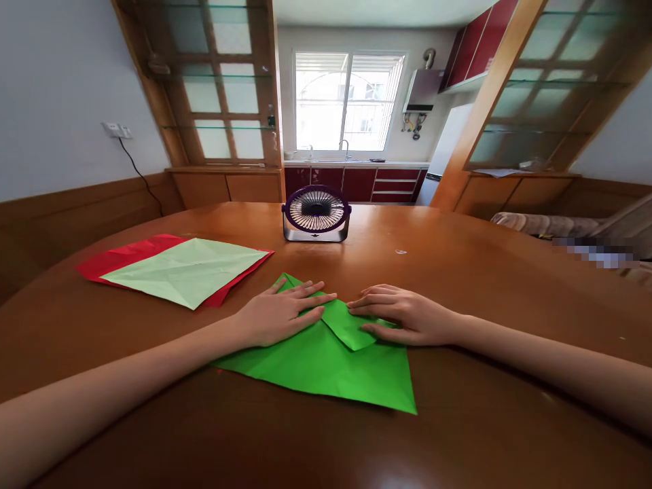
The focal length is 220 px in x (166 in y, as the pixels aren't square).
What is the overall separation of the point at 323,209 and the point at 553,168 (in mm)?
2563

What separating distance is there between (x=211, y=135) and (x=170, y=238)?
6.337ft

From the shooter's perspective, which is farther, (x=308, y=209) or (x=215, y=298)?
(x=308, y=209)

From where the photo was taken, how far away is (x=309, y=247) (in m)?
0.516

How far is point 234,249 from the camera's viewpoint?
480 mm

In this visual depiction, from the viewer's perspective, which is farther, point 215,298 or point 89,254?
point 89,254

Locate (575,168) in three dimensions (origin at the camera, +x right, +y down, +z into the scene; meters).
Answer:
(1.999, -0.811, 1.912)

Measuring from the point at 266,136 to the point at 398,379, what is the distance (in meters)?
2.007

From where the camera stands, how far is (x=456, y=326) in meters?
0.259

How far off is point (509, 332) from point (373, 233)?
0.427 m

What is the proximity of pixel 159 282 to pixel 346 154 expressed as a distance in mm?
3465

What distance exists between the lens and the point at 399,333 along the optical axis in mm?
256

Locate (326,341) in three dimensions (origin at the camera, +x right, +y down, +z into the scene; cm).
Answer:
(0.0, 15.9, 26.9)

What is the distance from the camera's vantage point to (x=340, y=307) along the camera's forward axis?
13.01 inches

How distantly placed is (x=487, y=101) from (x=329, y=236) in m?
1.956

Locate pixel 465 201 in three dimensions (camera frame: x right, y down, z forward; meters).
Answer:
(1.138, -0.473, 1.886)

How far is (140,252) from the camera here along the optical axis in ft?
1.428

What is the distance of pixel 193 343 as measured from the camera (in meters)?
0.205

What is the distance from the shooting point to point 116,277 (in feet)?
1.171

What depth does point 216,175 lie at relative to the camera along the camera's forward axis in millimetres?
1600
